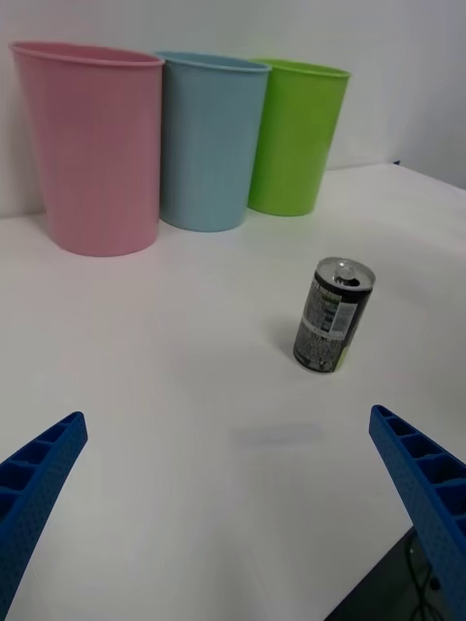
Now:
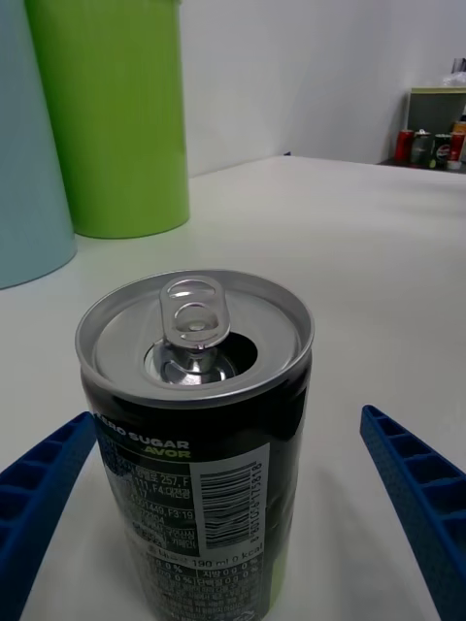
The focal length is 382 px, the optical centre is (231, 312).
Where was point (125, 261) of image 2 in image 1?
[275, 231]
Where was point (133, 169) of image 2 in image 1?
[293, 175]
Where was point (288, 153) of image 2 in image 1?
[398, 162]
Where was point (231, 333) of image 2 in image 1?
[354, 278]
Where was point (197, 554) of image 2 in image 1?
[328, 332]
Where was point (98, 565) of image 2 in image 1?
[277, 347]
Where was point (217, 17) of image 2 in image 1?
[373, 56]
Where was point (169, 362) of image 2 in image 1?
[338, 280]
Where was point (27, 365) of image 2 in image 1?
[234, 275]
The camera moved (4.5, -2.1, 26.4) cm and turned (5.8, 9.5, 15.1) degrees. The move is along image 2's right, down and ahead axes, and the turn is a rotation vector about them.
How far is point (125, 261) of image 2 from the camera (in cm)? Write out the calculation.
In image 1: (275, 231)
Lens distortion: small
With the camera's turn undone = (275, 231) rotated by (-5.8, -9.5, -15.1) degrees = (195, 270)
Shift in x = 195 − 125 = 70 px
Pixels from centre = 195 − 231 = -36 px
Depth = (focal length × move right − pixels from centre × move ahead) / shift = (382 × 4.5 − (-36) × 26.4) / 70 = (1719 − (-950.4)) / 70 = 2669.4 / 70 = 38.1 cm
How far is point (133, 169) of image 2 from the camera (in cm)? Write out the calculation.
In image 1: (293, 175)
Lens distortion: small
With the camera's turn undone = (293, 175) rotated by (-5.8, -9.5, -15.1) degrees = (198, 215)
Shift in x = 198 − 133 = 65 px
Pixels from centre = 198 − 231 = -33 px
Depth = (focal length × move right − pixels from centre × move ahead) / shift = (382 × 4.5 − (-33) × 26.4) / 65 = (1719 − (-871.2)) / 65 = 2590.2 / 65 = 39.8 cm
